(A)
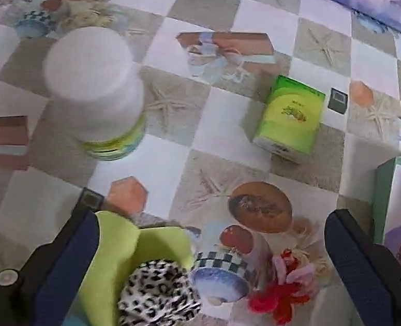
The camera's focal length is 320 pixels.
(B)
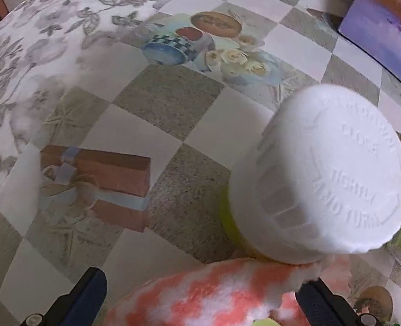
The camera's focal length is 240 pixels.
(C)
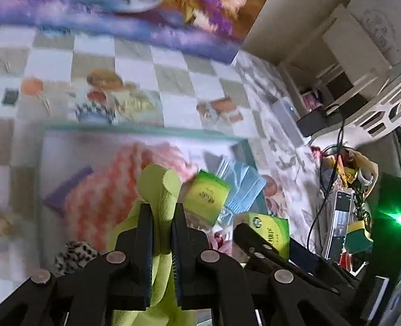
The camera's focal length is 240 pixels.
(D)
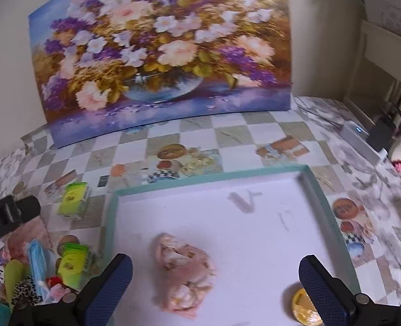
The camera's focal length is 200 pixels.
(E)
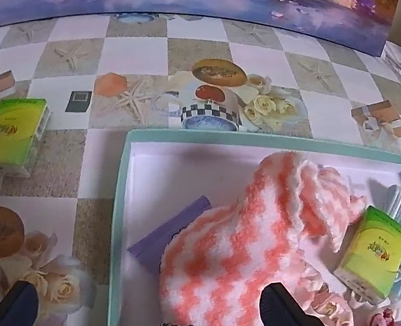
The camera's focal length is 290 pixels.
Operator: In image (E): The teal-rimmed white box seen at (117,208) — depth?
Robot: 17.1 cm
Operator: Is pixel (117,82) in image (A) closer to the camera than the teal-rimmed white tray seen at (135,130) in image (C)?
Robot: Yes
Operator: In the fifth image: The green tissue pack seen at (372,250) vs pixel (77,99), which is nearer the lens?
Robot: The green tissue pack seen at (372,250)
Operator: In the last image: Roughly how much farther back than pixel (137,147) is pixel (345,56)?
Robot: 14.4 cm
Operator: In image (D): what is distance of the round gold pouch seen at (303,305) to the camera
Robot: 15.6 cm
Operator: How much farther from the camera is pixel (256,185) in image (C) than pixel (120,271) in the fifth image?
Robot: 16.4 cm
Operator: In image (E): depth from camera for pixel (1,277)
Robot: 15.9 cm
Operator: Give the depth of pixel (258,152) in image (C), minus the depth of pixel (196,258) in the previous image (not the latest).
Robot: 23.2 cm
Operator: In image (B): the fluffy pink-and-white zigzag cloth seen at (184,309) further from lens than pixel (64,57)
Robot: No
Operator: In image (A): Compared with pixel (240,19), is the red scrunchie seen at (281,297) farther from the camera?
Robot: No
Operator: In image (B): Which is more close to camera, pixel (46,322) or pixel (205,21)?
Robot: Pixel (46,322)
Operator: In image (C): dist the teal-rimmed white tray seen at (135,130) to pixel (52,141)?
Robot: 10.3 cm
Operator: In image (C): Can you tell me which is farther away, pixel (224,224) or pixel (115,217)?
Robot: Pixel (224,224)
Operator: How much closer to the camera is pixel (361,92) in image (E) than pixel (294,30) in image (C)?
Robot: 25.5 cm
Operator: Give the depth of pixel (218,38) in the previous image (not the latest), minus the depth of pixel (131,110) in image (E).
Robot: 11.4 cm
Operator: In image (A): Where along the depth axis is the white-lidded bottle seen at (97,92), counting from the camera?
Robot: 15.6 cm
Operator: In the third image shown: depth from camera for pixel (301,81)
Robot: 80.3 cm
